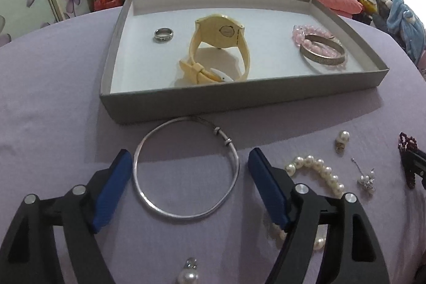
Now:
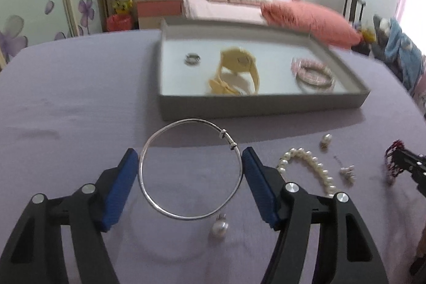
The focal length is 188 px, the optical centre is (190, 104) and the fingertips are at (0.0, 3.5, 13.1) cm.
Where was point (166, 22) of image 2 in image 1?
out of view
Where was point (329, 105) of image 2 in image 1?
[341, 86]
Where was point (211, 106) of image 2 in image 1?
[179, 102]
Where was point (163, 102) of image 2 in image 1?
[109, 104]
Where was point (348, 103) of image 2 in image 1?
[364, 83]
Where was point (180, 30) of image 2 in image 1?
[152, 1]
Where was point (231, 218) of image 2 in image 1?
[204, 264]
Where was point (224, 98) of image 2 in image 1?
[197, 89]
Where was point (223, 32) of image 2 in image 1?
out of view
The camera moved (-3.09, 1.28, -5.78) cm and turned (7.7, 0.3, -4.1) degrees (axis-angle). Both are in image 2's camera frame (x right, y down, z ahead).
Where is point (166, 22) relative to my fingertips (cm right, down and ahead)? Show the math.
Same point in image 1: out of view, so can't triangulate
Depth by eye ≈ 31.3 cm
Right of the camera ≈ -4.4 cm
Down from the camera ≈ -14.7 cm
From the fingertips = (right, down, depth) - fingertips = (-4.4, -14.7, 31.3) - (0.0, 3.5, 13.1) = (-4.4, -18.2, 18.2) cm
Between the fingers? no
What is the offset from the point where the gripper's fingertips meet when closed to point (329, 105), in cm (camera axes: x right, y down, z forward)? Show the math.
Same point in image 1: (341, 86)
Lens distortion: large, but it has little effect on this depth
Corrected for the turn = (341, 86) rotated by (-7.7, -0.3, 4.1) degrees = (339, 122)
Parallax in y = 122 - 105 = 17 px
Pixels from centre = 122 - 104 = 18 px
Depth = (focal length × move down - pixels from centre × move ahead) / parallax = (188 × 1.28 - 18 × (-5.78)) / 17 = (240.64 - (-104.04)) / 17 = 344.68 / 17 = 20.3 cm
Right of the camera ≈ 18.7 cm
Down from the camera ≈ 0.0 cm
From the fingertips = (right, down, depth) - fingertips = (18.7, 0.0, 20.3) - (0.0, 3.5, 13.1) = (18.7, -3.5, 7.2) cm
Between the fingers? no
